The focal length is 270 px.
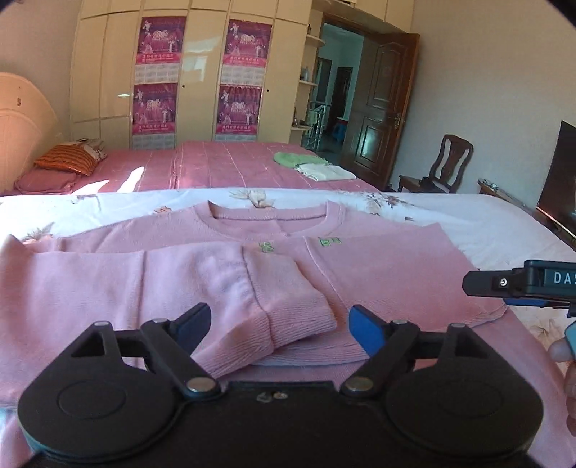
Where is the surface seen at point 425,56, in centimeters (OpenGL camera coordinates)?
(148.9, 195.2, -195.4)

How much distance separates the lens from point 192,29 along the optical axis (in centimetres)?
155.0

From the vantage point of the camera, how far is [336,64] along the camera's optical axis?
5118mm

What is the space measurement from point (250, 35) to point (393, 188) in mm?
2198

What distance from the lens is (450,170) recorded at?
2086 mm

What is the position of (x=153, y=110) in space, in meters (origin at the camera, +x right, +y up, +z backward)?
(-1.064, 1.116, -1.834)

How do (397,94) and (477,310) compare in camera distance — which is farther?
(397,94)

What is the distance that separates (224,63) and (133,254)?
88.43 inches

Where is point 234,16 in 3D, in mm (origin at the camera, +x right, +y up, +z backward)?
(-390, 1891, -1591)

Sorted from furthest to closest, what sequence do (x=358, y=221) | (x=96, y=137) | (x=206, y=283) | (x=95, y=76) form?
(x=96, y=137)
(x=95, y=76)
(x=358, y=221)
(x=206, y=283)

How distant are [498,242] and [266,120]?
2.27 metres

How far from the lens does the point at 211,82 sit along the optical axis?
1.89m

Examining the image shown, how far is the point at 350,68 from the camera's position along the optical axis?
465.6cm

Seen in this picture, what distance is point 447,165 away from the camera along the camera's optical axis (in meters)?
2.10

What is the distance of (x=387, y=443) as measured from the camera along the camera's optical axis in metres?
0.04

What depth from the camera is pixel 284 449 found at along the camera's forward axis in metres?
0.04

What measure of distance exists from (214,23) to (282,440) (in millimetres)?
2465

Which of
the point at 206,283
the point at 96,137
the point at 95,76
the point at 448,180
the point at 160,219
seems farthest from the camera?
the point at 448,180

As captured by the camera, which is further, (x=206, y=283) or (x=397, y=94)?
(x=397, y=94)

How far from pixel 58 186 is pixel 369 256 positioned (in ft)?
4.53

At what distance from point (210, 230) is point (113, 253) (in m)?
0.10

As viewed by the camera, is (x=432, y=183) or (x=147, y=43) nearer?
(x=147, y=43)

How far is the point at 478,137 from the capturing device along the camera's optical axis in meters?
1.73
